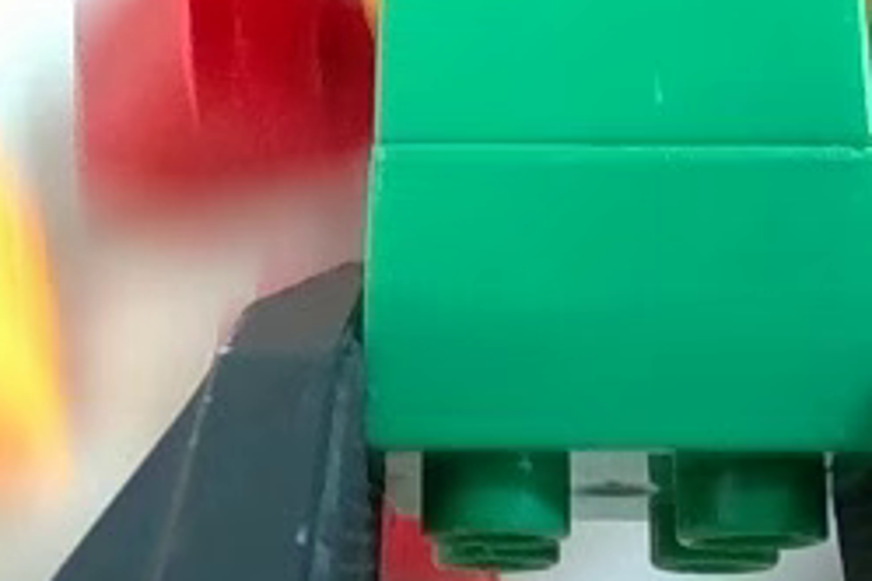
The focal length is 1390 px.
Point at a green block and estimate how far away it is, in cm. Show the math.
Position in the image: (558, 15)
Edges: (383, 15), (863, 15)
Size in the image = 863 − 383 = 480 px
Real size ≈ 3.1 cm
Distance from the camera = focal length × real size ÷ size in the image = 1390 × 3.1 ÷ 480 = 9.0 cm
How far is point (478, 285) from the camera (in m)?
0.083
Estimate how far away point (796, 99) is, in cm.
8.8
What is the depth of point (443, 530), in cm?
8.4
